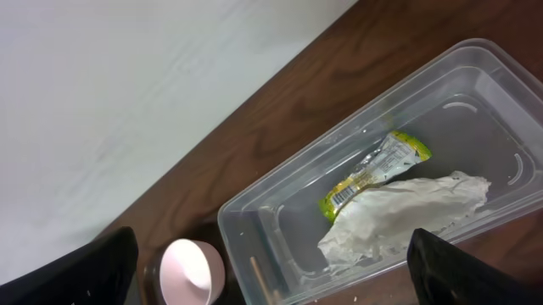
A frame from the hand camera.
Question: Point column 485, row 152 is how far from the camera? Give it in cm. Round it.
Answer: 28

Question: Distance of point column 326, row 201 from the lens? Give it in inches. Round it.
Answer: 13

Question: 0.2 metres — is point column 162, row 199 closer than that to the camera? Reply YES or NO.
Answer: NO

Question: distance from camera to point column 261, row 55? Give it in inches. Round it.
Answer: 15

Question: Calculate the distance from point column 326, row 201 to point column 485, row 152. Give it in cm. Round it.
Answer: 17

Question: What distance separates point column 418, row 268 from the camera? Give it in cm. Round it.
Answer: 9

